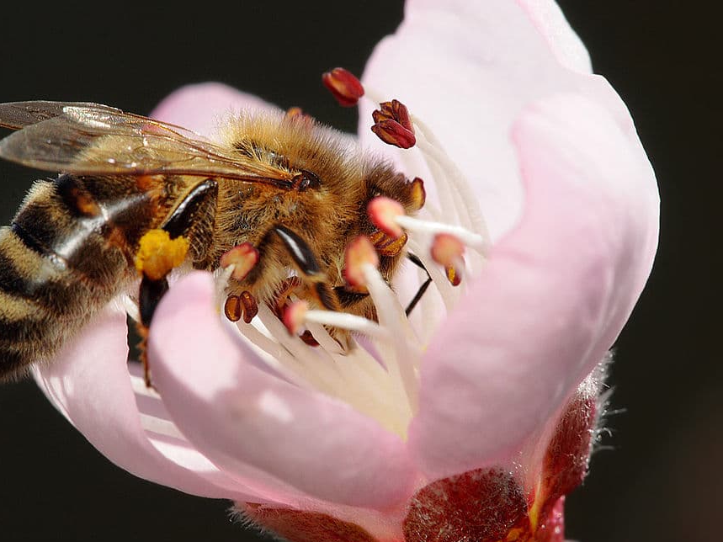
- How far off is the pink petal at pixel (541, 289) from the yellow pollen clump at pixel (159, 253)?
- 0.01m
